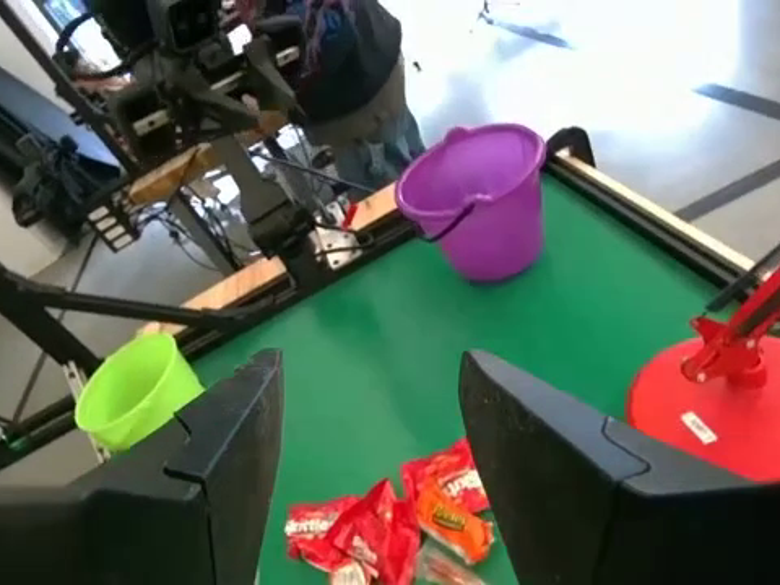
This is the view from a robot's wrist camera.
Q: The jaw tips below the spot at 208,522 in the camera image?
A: No
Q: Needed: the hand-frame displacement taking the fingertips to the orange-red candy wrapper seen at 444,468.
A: Right: 8.6 cm, down: 25.7 cm and forward: 28.9 cm
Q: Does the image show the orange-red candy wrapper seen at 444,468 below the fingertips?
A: Yes
